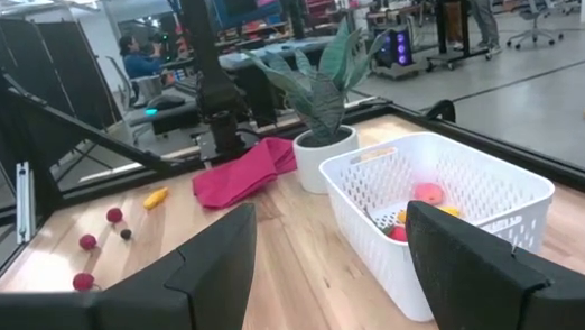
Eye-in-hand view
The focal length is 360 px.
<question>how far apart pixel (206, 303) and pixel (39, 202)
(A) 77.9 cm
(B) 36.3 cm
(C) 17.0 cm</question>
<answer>(A)</answer>
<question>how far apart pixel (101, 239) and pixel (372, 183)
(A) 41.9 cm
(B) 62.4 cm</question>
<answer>(A)</answer>
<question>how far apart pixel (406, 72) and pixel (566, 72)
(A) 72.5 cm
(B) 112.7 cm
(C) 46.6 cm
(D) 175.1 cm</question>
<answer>(D)</answer>
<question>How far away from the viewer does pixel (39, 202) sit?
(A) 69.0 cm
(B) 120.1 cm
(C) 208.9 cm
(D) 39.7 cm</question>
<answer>(A)</answer>
